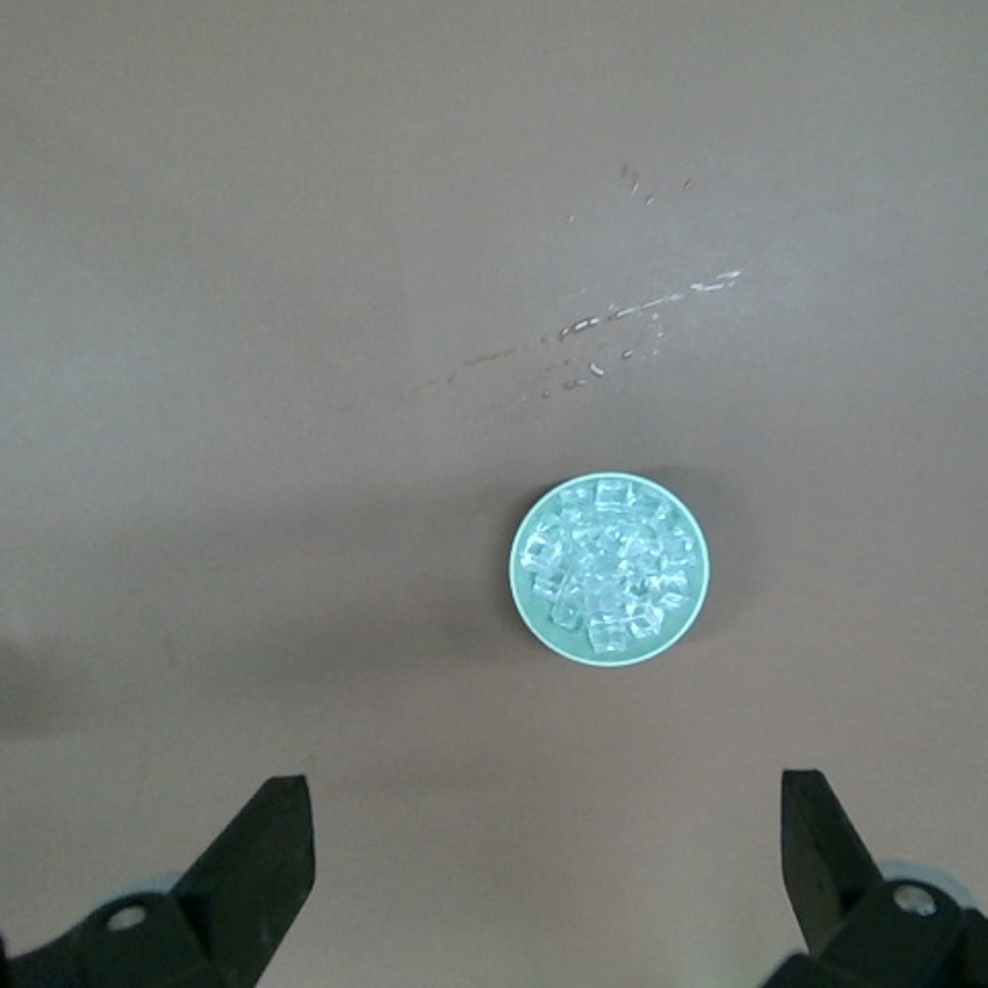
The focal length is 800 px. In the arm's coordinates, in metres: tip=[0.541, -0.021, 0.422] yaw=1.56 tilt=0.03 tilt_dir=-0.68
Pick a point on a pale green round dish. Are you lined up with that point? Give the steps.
Pale green round dish: at (608, 569)
Where the gripper would land: (588, 505)
Error right in the image ≈ 0.012 m
Error up in the image ≈ -0.046 m
Image right, in the arm's axes = (cos(yaw), sin(yaw)) = (cos(1.56), sin(1.56)) = (0.011, 1.000)
Image up, in the arm's axes = (-sin(yaw), cos(yaw)) = (-1.000, 0.011)
Move = error right * image right + error up * image up = 0.012 * (0.011, 1.000) + (-0.046) * (-1.000, 0.011) = (0.046, 0.011) m
Goal = tip + move = (0.541, -0.021) + (0.046, 0.011) = (0.587, -0.010) m
Length of the move = sqrt(0.046^2 + 0.011^2) = 0.047 m
Lined up (within 0.02 m)? 0.047 >= 0.02, so no
